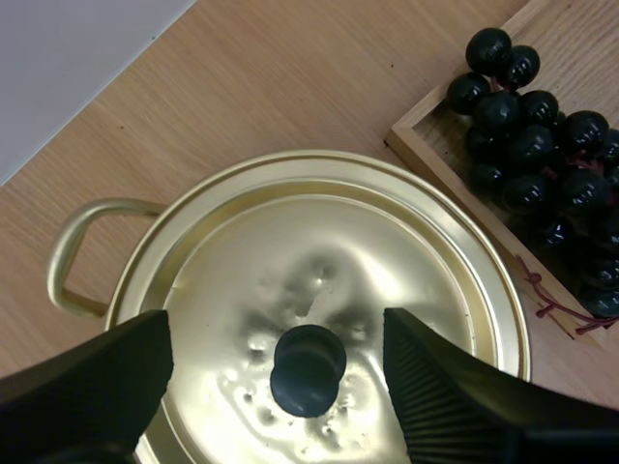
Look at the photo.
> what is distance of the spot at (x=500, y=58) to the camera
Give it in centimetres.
Around 17.9 centimetres.
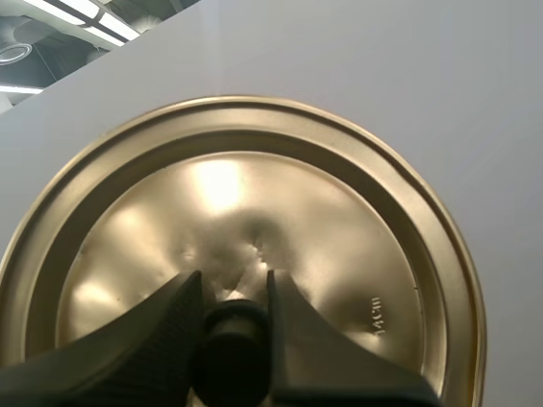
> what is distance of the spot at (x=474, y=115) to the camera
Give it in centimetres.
Around 24.9 centimetres.
